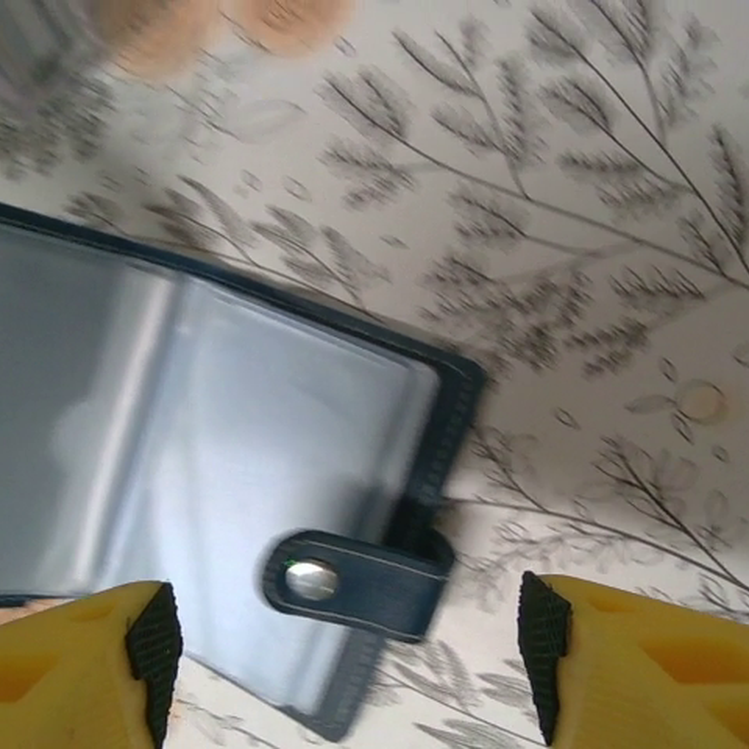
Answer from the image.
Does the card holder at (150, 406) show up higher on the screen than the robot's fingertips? yep
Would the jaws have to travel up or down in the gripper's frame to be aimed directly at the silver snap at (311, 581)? down
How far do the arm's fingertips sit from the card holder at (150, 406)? 4 inches
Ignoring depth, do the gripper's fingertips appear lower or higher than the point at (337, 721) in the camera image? higher
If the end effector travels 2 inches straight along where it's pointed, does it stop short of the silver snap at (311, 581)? nope
